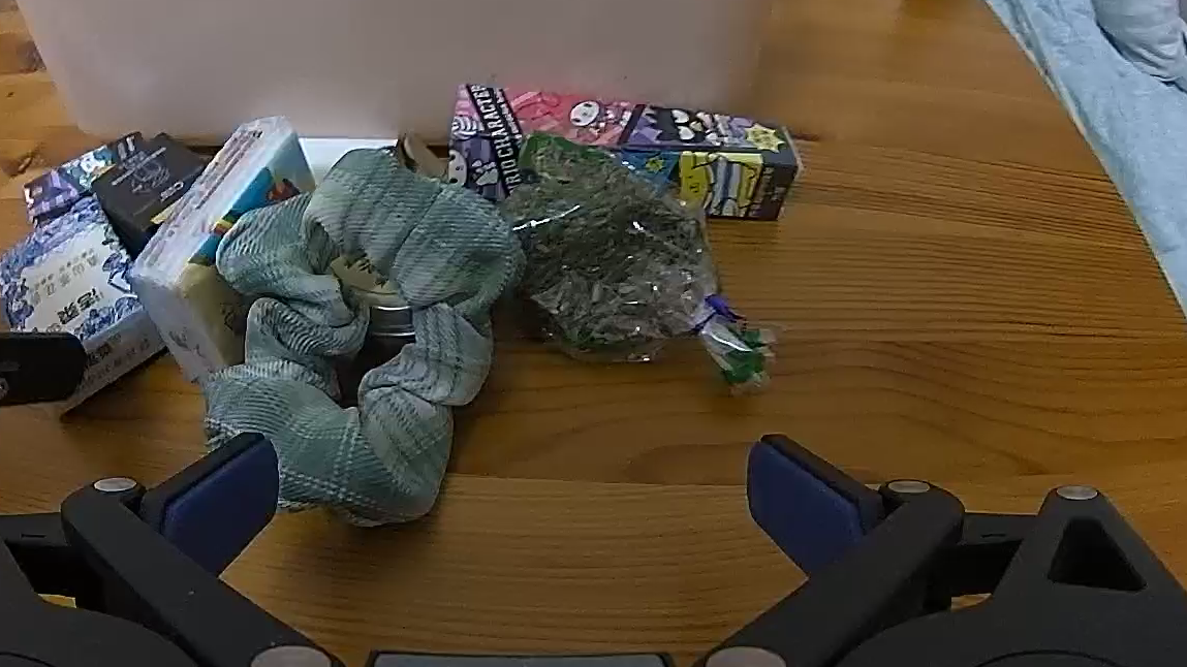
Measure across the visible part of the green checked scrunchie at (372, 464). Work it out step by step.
Actual size ≈ 8.4 cm
Opposite edges: (289, 508), (400, 166)
Size in pixels = √((400 - 289)² + (508 - 166)²) = 360 px
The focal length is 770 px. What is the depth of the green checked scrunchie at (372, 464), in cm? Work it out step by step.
Distance from the camera = focal length · actual size / size in pixels = 770 · 8.4 / 360 = 18.0 cm
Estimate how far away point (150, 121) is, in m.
0.266
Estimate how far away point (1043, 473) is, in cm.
18.4
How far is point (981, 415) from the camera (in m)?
0.199
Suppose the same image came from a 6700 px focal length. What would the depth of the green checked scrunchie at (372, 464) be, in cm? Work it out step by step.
Distance from the camera = focal length · actual size / size in pixels = 6700 · 8.4 / 360 = 156.3 cm
